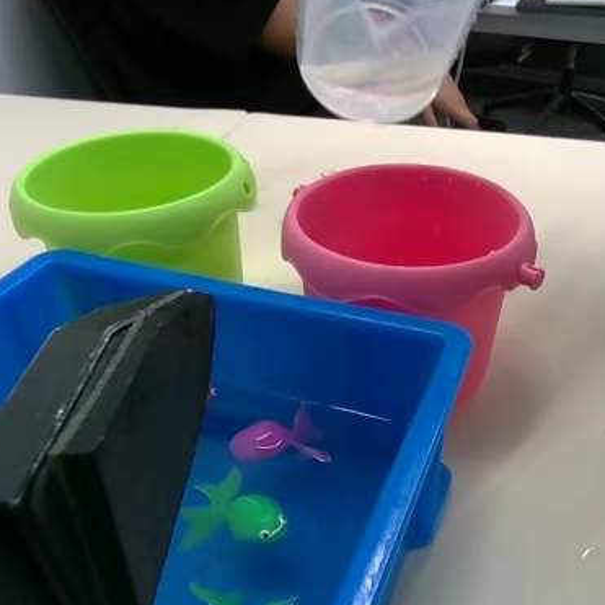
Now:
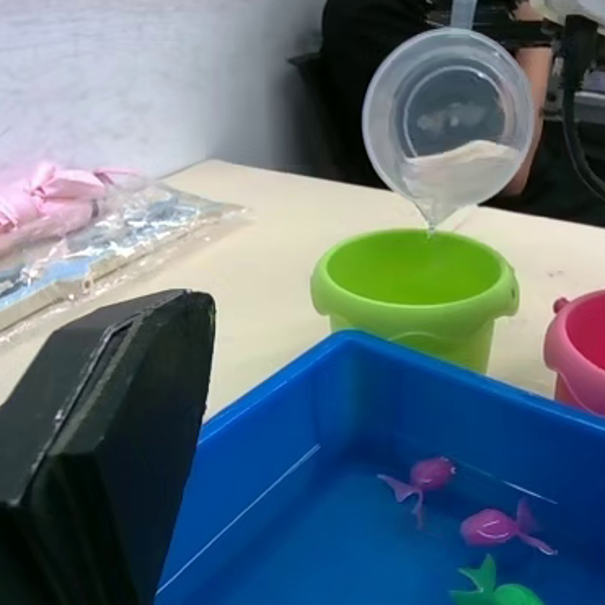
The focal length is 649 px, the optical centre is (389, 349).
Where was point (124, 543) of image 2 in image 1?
on the gripper
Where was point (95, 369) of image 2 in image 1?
on the gripper
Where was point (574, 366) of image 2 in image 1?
[306, 253]
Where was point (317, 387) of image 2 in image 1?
[18, 320]
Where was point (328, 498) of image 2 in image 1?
hidden
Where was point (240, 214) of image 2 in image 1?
out of view
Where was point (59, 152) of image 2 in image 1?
out of view
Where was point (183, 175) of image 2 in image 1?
out of view
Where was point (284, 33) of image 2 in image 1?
out of view
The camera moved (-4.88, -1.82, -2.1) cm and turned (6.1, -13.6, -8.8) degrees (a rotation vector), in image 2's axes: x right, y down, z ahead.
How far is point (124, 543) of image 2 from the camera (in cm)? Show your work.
In image 1: it moves with the camera, so can't triangulate
Depth ≈ 6.4 cm
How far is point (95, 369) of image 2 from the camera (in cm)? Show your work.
In image 1: it moves with the camera, so can't triangulate
Depth ≈ 6.5 cm
